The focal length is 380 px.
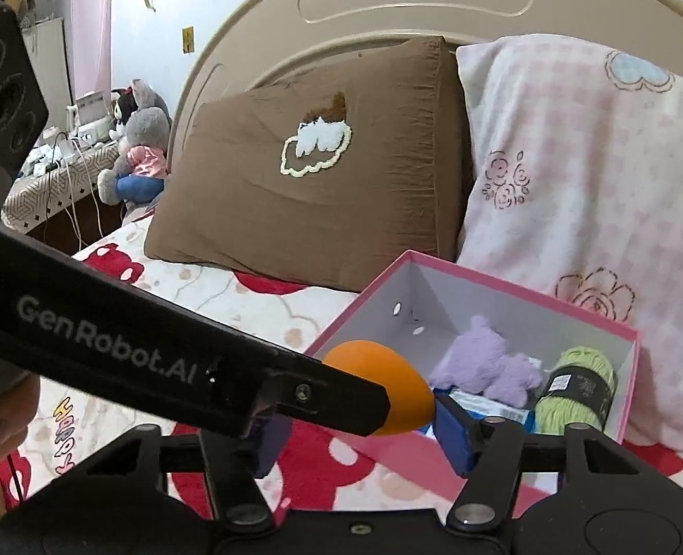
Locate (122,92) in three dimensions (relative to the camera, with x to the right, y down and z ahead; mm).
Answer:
(-878, -762, 1236)

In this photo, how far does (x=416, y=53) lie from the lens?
1.406 ft

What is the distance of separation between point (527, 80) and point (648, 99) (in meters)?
0.13

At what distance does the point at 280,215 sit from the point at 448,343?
1.000 feet

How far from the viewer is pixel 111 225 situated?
1200 millimetres

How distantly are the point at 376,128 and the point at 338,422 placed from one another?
438mm

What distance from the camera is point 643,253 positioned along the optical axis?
0.29 m

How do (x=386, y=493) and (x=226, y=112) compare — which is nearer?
(x=386, y=493)

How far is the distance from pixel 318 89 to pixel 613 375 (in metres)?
0.55

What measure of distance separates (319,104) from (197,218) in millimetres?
301

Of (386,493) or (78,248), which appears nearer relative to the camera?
(386,493)

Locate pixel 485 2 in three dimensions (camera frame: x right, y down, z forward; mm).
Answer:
(174, -358, 374)

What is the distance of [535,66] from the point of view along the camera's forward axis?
32.1 cm

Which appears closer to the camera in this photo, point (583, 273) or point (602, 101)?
point (602, 101)

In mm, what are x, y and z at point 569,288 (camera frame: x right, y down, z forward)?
(240, 7, 356)

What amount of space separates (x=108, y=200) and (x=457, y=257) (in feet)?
3.62

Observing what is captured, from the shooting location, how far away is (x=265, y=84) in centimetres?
70.1

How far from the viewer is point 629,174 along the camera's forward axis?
0.29 meters

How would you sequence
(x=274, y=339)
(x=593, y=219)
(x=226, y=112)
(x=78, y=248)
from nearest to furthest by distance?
(x=593, y=219)
(x=274, y=339)
(x=226, y=112)
(x=78, y=248)

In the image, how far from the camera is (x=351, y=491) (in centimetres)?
33.1

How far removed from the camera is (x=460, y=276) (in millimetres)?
413

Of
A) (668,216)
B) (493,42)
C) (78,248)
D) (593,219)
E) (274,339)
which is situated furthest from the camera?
(78,248)

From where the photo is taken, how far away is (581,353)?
33.1 cm
